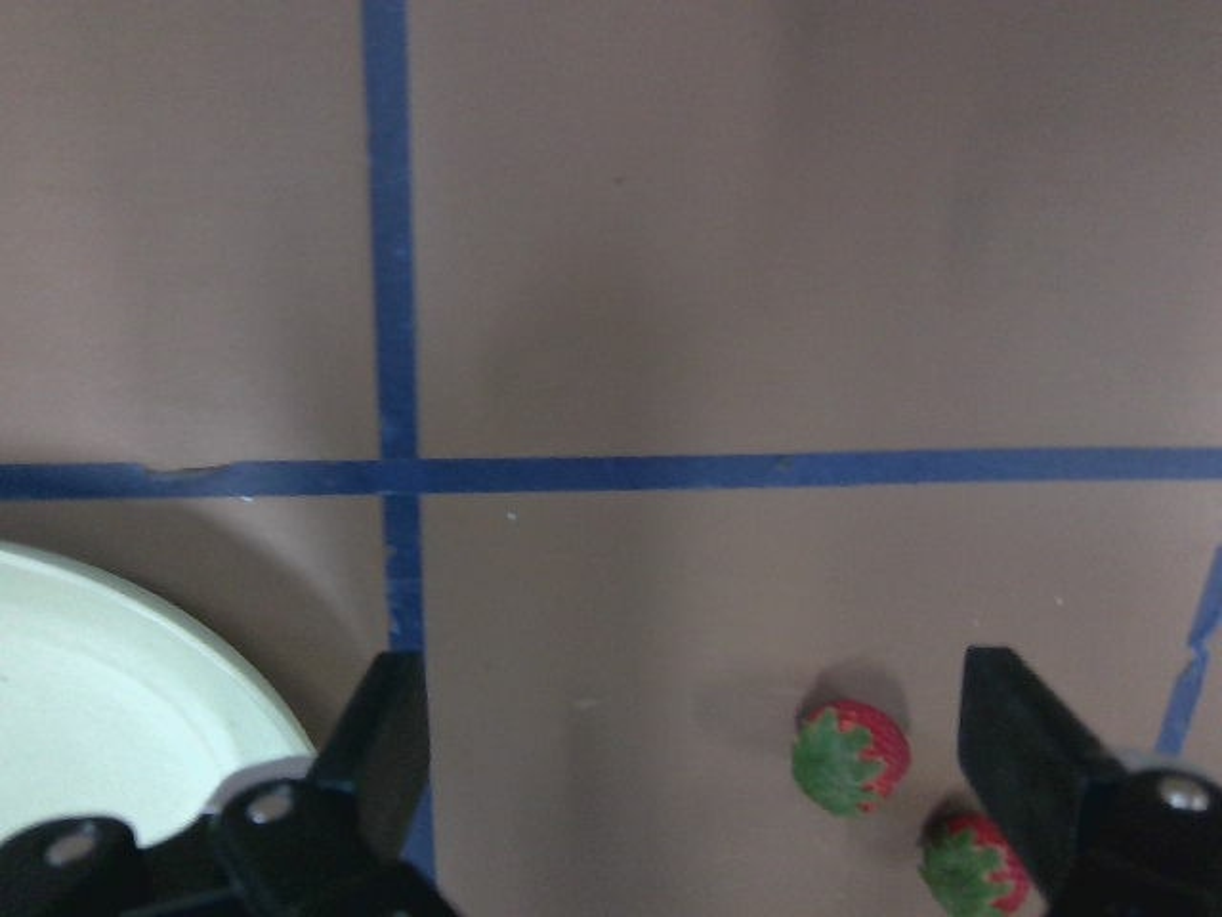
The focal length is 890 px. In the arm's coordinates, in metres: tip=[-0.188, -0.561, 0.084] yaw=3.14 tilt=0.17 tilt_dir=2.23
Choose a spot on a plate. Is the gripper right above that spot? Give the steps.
Plate: at (134, 707)
Where the gripper would land: (641, 496)
Error right in the picture ~ -0.137 m
Error up in the picture ~ -0.049 m
Picture right, in the arm's axes = (cos(yaw), sin(yaw)) = (cos(3.14), sin(3.14)) = (-1.000, 0.002)
Picture up, in the arm's axes = (-sin(yaw), cos(yaw)) = (-0.002, -1.000)
Move = error right * picture right + error up * picture up = -0.137 * (-1.000, 0.002) + (-0.049) * (-0.002, -1.000) = (0.137, 0.049) m
Goal = tip + move = (-0.188, -0.561) + (0.137, 0.049) = (-0.051, -0.512) m
Length of the move = sqrt(0.137**2 + 0.049**2) = 0.145 m
Lined up (within 0.02 m)? 0.145 >= 0.02, so no
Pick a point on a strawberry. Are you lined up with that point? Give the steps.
Strawberry: at (850, 749)
Where the gripper would land: (641, 496)
Error right in the picture ~ 0.054 m
Error up in the picture ~ -0.069 m
Picture right, in the arm's axes = (cos(yaw), sin(yaw)) = (cos(3.14), sin(3.14)) = (-1.000, 0.002)
Picture up, in the arm's axes = (-sin(yaw), cos(yaw)) = (-0.002, -1.000)
Move = error right * picture right + error up * picture up = 0.054 * (-1.000, 0.002) + (-0.069) * (-0.002, -1.000) = (-0.054, 0.069) m
Goal = tip + move = (-0.188, -0.561) + (-0.054, 0.069) = (-0.242, -0.492) m
Length of the move = sqrt((-0.054)**2 + 0.069**2) = 0.088 m
Lined up (within 0.02 m)? 0.088 >= 0.02, so no
